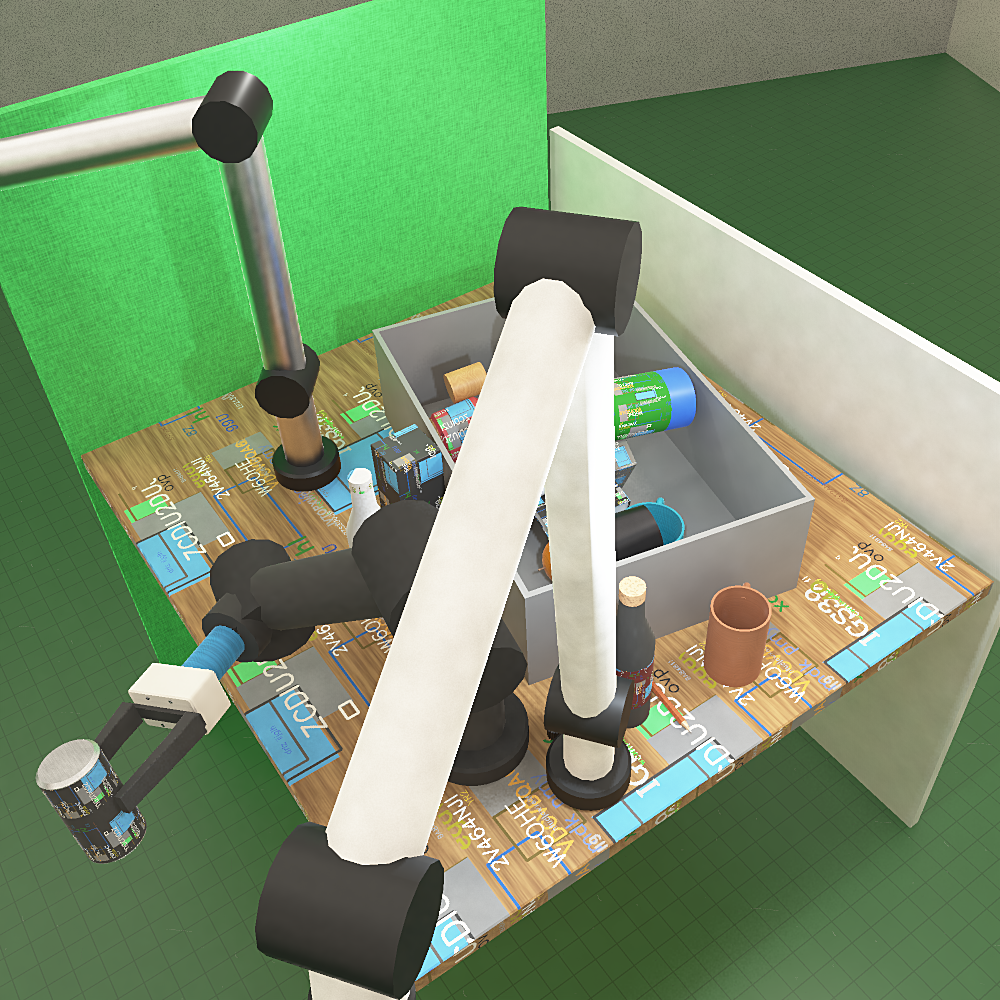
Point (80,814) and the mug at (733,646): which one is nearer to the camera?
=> Point (80,814)
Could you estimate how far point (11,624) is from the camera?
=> 244 cm
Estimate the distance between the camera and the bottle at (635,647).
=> 127 cm
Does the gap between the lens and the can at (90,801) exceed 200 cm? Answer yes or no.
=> No
